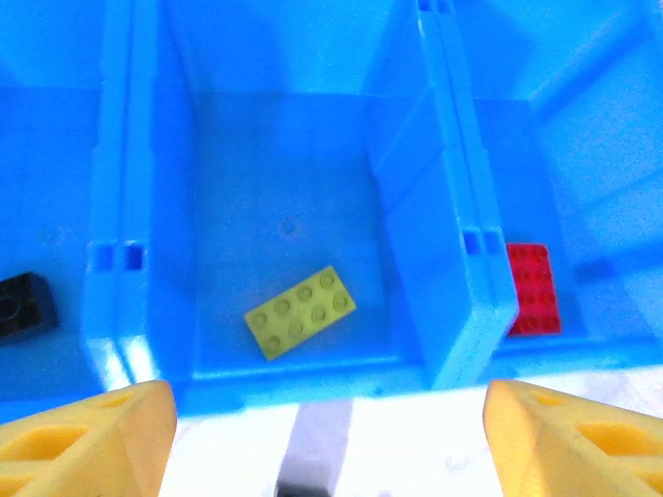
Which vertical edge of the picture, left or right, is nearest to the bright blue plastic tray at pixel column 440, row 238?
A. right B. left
A. right
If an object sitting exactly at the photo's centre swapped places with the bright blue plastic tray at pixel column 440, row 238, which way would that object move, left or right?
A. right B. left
A. right
